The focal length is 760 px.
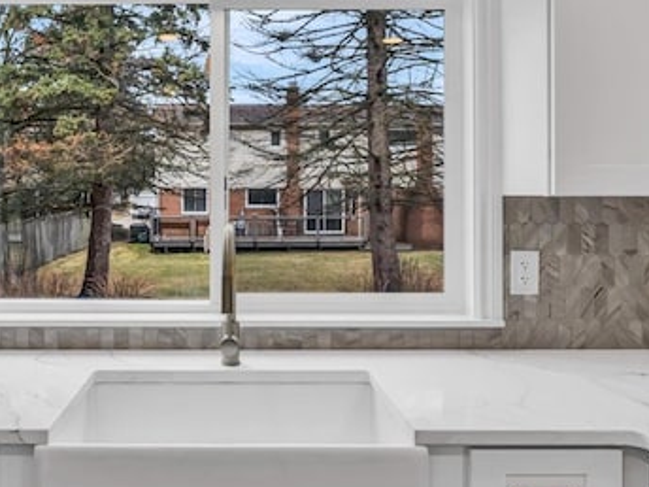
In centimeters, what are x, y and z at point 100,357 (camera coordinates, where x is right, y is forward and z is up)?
(-55, 186, -28)

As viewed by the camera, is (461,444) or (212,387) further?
(212,387)

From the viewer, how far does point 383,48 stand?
6.96 ft

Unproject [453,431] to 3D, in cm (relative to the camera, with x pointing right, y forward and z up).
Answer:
(22, 138, -32)

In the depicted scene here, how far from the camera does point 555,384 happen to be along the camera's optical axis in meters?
1.72

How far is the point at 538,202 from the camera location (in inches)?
82.2

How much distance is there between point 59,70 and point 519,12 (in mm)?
1212

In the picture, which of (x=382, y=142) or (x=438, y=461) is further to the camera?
(x=382, y=142)

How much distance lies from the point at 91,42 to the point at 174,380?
0.95 meters

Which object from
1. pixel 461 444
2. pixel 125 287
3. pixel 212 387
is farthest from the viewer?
pixel 125 287

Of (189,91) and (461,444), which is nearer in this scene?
(461,444)

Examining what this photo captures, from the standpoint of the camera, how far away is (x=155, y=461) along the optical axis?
1.30 metres

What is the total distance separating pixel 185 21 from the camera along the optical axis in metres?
2.04

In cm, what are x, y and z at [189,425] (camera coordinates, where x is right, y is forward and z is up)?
(-31, 177, -42)

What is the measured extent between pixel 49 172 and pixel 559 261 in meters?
1.39

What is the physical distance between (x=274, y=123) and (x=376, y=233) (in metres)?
0.42

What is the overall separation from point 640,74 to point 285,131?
2.87ft

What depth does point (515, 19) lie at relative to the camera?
1920 millimetres

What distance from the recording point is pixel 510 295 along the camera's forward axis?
6.86 feet

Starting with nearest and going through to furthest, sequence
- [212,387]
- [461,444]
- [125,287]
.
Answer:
[461,444] → [212,387] → [125,287]

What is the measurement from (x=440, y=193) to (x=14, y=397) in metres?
1.25

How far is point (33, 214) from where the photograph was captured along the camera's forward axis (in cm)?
205

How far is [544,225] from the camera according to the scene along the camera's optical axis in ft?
6.88
